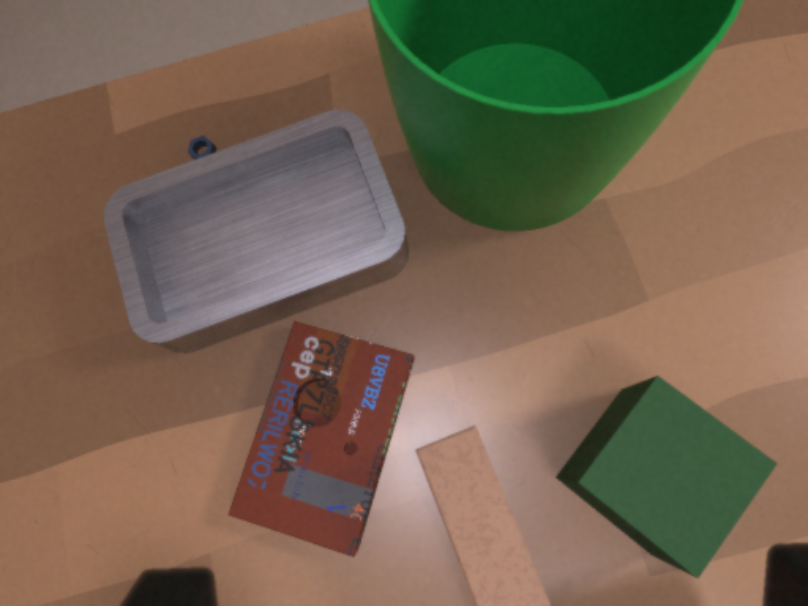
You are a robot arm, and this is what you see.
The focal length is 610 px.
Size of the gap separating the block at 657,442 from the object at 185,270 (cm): 9.2 centimeters
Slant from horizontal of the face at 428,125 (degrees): 87°
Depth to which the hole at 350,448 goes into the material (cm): 0.3 centimeters
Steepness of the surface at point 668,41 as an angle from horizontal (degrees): 86°
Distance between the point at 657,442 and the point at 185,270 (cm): 17.8 centimeters
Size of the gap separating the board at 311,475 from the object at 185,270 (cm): 0.5 centimeters
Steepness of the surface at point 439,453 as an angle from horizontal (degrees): 1°
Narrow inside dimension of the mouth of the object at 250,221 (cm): 5.0 centimeters
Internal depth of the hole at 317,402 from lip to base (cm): 0.7 centimeters
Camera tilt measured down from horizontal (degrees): 76°
